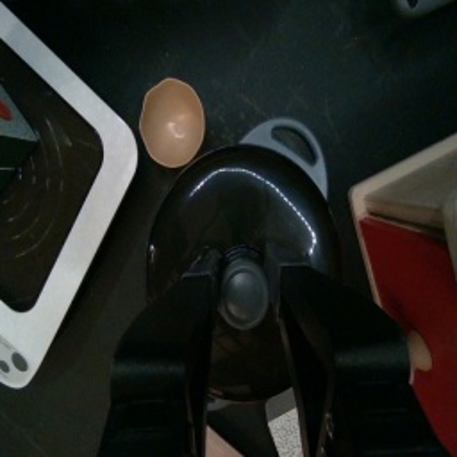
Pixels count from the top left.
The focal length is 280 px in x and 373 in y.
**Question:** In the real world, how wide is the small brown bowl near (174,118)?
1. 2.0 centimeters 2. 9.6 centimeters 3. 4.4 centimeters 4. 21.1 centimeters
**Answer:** 3

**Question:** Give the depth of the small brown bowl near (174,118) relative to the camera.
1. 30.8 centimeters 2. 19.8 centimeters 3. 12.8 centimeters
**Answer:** 2

